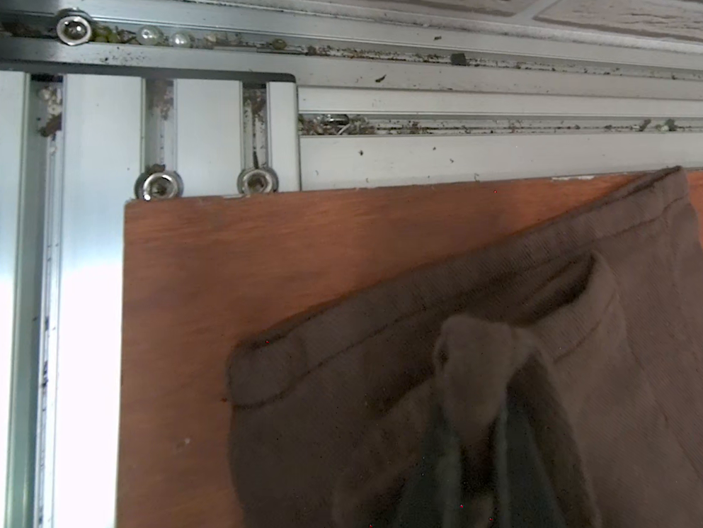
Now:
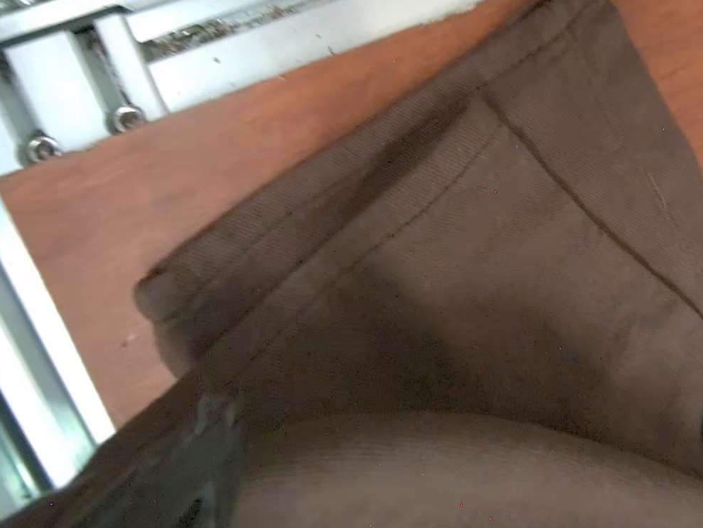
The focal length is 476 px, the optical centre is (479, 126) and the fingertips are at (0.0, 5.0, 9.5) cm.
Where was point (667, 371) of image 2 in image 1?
out of view
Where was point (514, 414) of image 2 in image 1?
out of view
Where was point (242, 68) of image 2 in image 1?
[381, 167]
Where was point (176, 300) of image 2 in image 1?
[281, 378]
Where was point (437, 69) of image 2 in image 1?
[558, 217]
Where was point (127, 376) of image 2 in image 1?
[166, 493]
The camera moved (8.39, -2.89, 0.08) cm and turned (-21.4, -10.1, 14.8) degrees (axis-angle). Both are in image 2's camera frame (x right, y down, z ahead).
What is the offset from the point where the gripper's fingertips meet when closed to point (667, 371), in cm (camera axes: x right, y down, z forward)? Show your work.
Same point in image 1: out of view, so can't triangulate
Depth by eye ≈ 23.1 cm
Right of the camera ≈ 9.2 cm
Down from the camera ≈ 11.1 cm
Offset = (right, down, depth) − fingertips = (9.2, 11.1, 23.1) − (0.0, 5.0, 9.5) = (9.2, 6.1, 13.6) cm
Is that point where the fingertips would close? no
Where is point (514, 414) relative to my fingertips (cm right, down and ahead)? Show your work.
Same point in image 1: out of view, so can't triangulate
Depth by eye ≈ 20.7 cm
Right of the camera ≈ 1.5 cm
Down from the camera ≈ 11.7 cm
Offset = (right, down, depth) − fingertips = (1.5, 11.7, 20.7) − (0.0, 5.0, 9.5) = (1.5, 6.7, 11.2) cm
Is that point where the fingertips would close? no
